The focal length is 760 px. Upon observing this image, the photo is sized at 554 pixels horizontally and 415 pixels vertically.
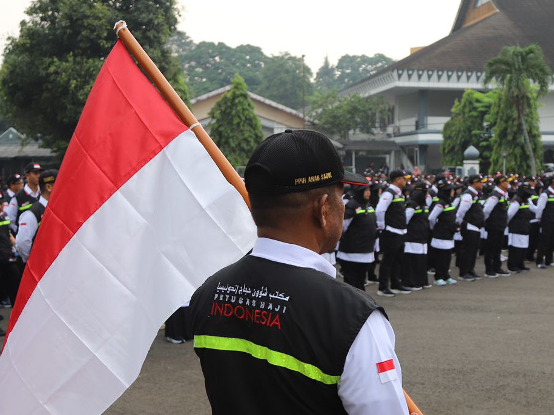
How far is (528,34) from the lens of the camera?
56.1 m

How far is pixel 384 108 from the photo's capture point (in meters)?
56.7

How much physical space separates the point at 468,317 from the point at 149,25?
60.9 ft

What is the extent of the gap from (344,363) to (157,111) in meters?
1.81

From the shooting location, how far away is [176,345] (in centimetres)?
923

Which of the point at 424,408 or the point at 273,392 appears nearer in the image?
the point at 273,392

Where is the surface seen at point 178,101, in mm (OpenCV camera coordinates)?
(-425, -455, 3284)

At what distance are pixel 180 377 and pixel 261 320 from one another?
5824mm

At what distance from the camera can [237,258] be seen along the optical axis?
339 centimetres

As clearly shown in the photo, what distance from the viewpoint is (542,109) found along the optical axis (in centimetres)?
5658

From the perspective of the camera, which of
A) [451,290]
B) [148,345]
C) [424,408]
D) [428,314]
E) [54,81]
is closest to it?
[148,345]

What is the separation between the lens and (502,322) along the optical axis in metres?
10.2

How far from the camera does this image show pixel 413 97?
5703 centimetres

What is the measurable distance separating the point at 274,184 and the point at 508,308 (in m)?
9.69

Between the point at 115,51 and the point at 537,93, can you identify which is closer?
the point at 115,51

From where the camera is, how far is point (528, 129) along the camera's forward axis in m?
40.5

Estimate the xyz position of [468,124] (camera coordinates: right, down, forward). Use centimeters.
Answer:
(1181, -508, 4623)

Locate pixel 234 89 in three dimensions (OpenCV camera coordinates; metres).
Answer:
(-2.12, -5.94, 38.18)

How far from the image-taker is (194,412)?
658 cm

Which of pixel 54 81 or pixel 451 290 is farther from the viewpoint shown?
pixel 54 81

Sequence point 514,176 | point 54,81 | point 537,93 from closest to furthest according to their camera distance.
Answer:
point 514,176 < point 54,81 < point 537,93

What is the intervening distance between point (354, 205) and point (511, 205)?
16.1 ft

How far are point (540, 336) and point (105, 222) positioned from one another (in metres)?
7.34
